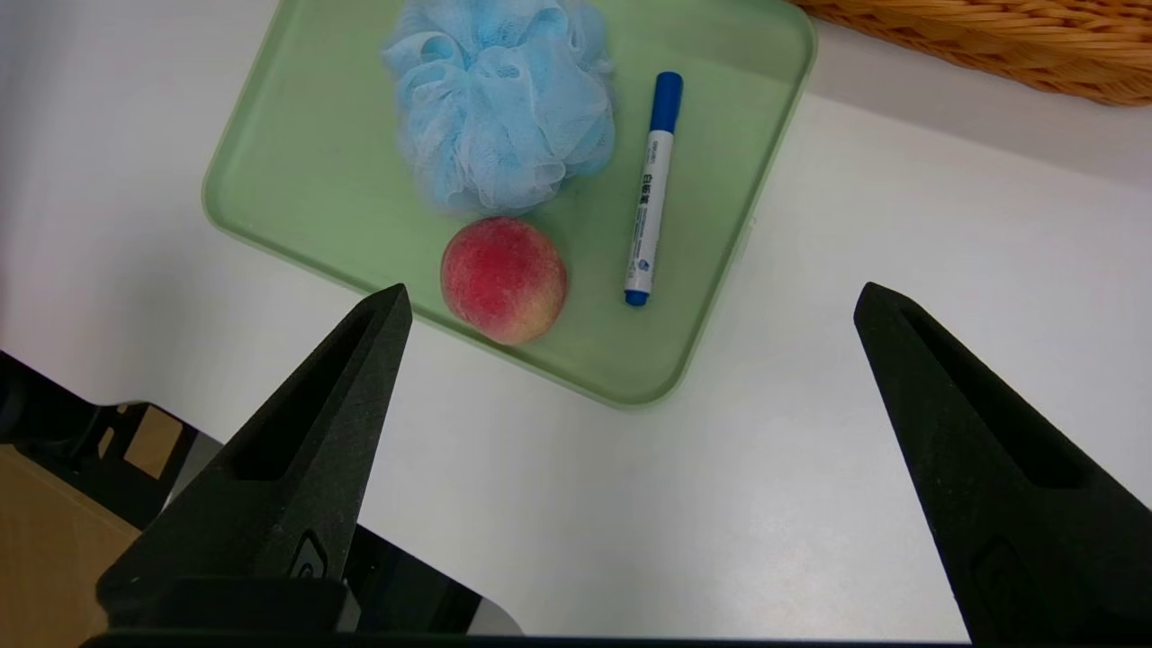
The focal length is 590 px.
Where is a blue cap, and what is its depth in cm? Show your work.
Location: (670, 82)
Edges: (662, 130), (671, 72)
Apparent size = sqrt((671 - 662)^2 + (130 - 72)^2) = 59 px
Real size: about 3.7 cm
Distance = focal length * real size / apparent size = 590 * 3.7 / 59 = 37.0 cm
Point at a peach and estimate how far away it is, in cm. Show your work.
Location: (501, 266)
Edges: (450, 241), (558, 314)
Apparent size = sqrt((558 - 450)^2 + (314 - 241)^2) = 130 px
Real size: about 7.3 cm
Distance = focal length * real size / apparent size = 590 * 7.3 / 130 = 33.1 cm
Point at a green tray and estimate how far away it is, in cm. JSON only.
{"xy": [310, 187], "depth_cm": 42.6}
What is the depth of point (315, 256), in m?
0.420
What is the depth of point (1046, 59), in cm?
29.5
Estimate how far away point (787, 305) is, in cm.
34.7
